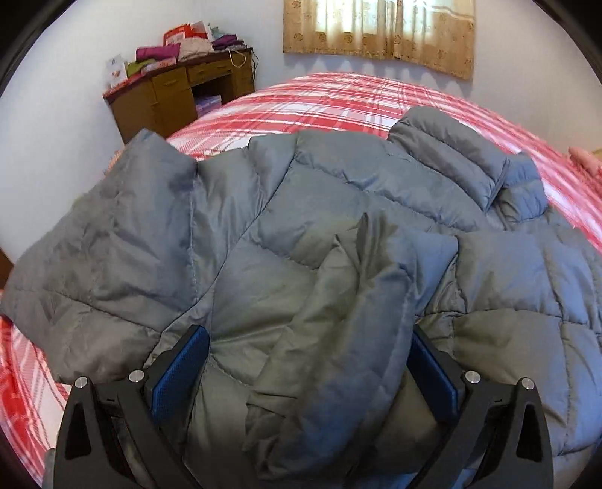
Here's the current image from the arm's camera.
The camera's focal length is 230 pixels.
Is it the spot at (252,353) or the grey jacket at (301,225) that's closer to the camera?
Answer:
spot at (252,353)
Along the viewing direction, how far away is the spot at (468,93) in millimetres?
Answer:
1055
Say the depth of the spot at (399,323). Give it in millimetres.
Answer:
73
Identify whichever of the spot at (249,441) and the spot at (233,197) lies farther from the camera.
Answer:
spot at (233,197)
Is the separation between the spot at (208,285) and the camera under 70 mm? Return a boolean.
Answer:
False
Estimate depth: the spot at (123,228). Give it in millimetres.
Answer:
97
